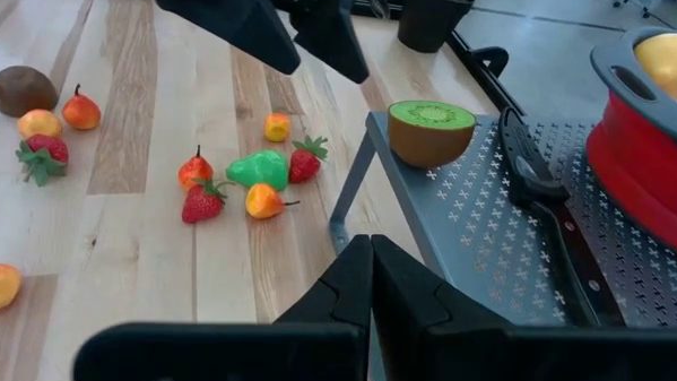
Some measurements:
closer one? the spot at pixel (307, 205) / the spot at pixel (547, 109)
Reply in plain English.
In the comparison between the spot at pixel (307, 205) and the spot at pixel (547, 109), the closer to the camera is the spot at pixel (307, 205).
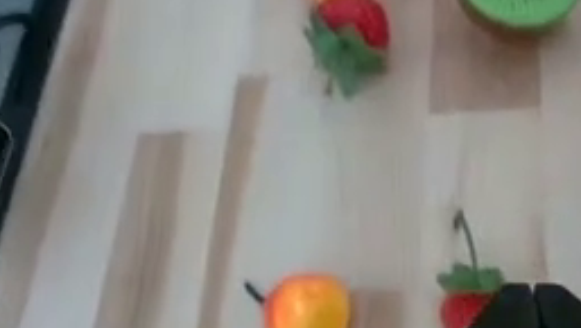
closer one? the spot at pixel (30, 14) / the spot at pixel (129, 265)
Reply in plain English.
In the comparison between the spot at pixel (30, 14) and the spot at pixel (129, 265), the closer to the camera is the spot at pixel (129, 265).
